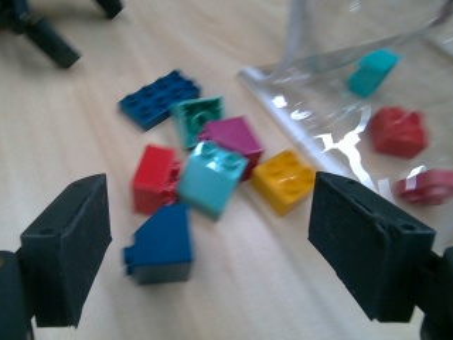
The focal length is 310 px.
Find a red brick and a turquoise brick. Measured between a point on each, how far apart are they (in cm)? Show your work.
Red brick: pixel (156, 176), depth ≈ 17.3 cm
Turquoise brick: pixel (211, 176), depth ≈ 17.9 cm
Difference across the image ≈ 3.1 cm
Depth difference = 17.9 − 17.3 = 0.6 cm
Straight-line distance = √(difference across the image² + depth difference²) = √(3.1² + 0.6²) = 3.2 cm
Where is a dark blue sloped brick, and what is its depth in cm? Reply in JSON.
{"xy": [160, 245], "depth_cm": 14.8}
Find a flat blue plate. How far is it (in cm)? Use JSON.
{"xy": [160, 99], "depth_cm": 23.9}
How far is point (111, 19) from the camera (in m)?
0.326
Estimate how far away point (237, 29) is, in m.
0.334
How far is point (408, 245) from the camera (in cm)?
6.5
